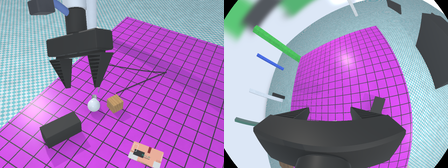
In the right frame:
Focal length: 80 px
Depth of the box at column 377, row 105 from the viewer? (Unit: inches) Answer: 10.3 inches
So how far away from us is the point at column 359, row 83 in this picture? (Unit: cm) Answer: 38.0 centimeters
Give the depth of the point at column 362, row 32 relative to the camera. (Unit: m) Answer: 0.487 meters
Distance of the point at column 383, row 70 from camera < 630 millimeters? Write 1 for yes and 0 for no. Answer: 1
